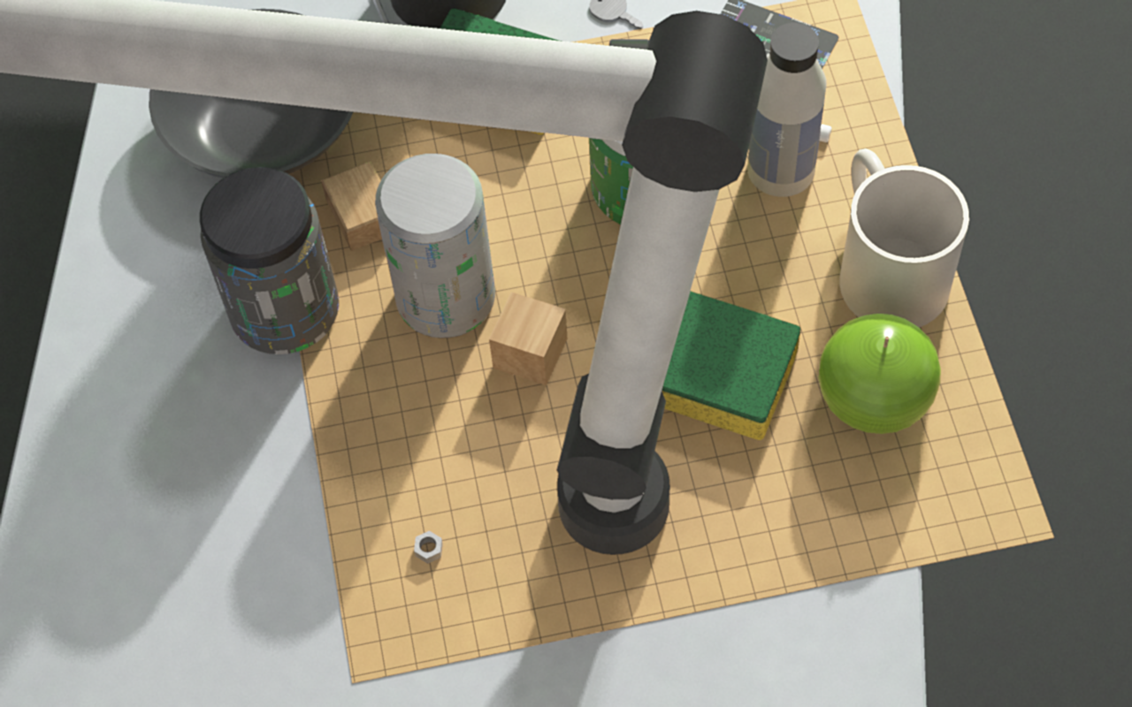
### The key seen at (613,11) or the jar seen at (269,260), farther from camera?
the key

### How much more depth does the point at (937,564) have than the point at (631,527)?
about 89.4 cm

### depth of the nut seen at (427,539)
about 119.1 cm

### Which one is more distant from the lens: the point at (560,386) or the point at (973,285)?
the point at (973,285)

